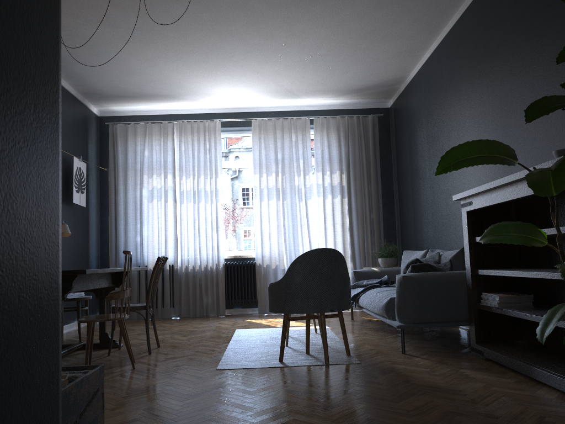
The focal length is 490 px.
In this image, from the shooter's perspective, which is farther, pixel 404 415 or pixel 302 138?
pixel 302 138

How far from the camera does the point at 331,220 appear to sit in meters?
6.95

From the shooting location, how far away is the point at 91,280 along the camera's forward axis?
391 centimetres

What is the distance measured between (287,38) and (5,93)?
13.7ft

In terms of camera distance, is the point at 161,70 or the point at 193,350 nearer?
the point at 193,350

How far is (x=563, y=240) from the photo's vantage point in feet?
9.93

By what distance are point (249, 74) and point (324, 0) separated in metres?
1.82

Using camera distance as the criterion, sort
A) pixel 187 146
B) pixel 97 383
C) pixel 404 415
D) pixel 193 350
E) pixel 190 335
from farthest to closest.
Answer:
pixel 187 146
pixel 190 335
pixel 193 350
pixel 404 415
pixel 97 383

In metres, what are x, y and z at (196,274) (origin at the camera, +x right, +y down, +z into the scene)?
(-1.20, 0.75, 6.79)

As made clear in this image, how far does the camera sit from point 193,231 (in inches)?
270

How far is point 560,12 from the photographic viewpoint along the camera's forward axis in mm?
3050

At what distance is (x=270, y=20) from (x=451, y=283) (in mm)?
2900

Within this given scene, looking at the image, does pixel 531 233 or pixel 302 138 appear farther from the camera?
pixel 302 138

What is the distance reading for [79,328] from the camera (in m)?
4.75

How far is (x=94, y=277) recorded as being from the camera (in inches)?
157

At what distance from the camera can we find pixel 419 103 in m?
5.88

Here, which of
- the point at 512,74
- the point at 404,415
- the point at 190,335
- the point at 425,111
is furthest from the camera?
the point at 425,111

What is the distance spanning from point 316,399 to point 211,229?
179 inches

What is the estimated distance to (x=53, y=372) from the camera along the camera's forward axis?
1.41 m

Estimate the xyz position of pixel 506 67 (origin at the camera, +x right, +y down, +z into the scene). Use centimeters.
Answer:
(172, -117, 375)

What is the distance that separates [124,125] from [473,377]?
5.78m

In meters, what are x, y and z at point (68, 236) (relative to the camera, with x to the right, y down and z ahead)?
(-2.02, 0.15, 4.60)

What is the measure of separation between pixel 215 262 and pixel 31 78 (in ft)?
18.4
